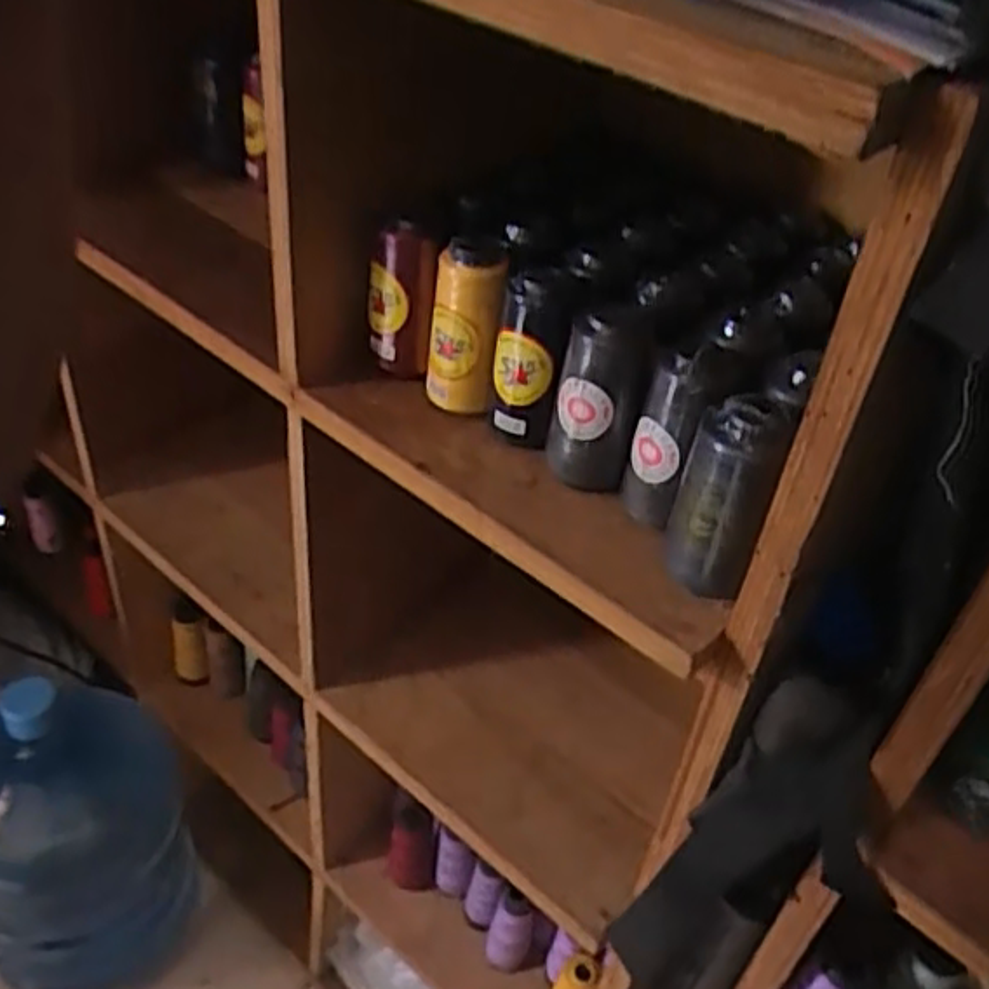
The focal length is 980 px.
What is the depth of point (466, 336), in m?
0.596
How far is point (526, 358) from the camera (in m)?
0.577
